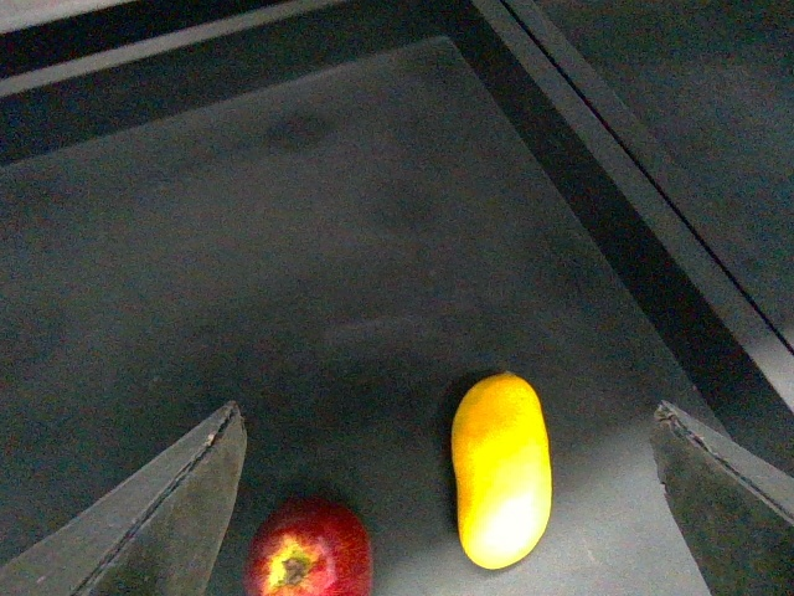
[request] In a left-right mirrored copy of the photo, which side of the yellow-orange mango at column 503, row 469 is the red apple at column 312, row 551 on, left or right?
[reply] Right.
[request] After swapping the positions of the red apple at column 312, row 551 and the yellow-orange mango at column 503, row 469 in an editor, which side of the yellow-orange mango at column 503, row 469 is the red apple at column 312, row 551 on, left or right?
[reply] Right.
